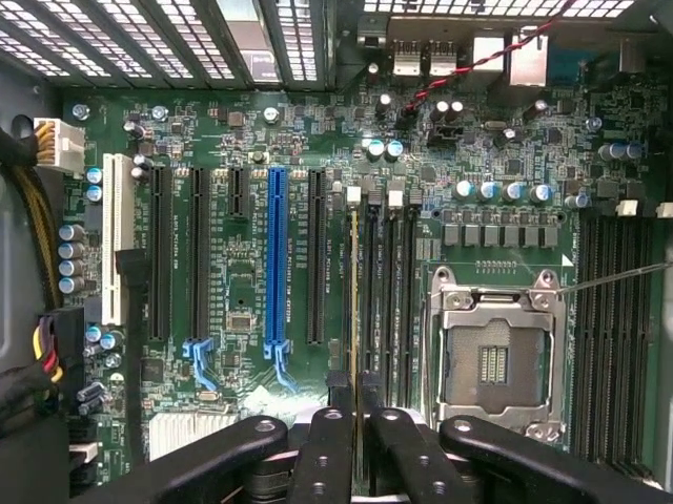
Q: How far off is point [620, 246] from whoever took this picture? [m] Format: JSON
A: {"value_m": 0.219}
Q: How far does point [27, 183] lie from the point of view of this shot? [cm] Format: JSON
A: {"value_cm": 19.4}
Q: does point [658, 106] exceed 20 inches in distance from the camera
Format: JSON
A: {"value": false}
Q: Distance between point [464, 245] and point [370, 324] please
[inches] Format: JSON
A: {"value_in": 2.6}
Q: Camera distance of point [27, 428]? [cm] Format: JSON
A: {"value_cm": 17.6}
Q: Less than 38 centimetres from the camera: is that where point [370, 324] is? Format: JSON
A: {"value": true}
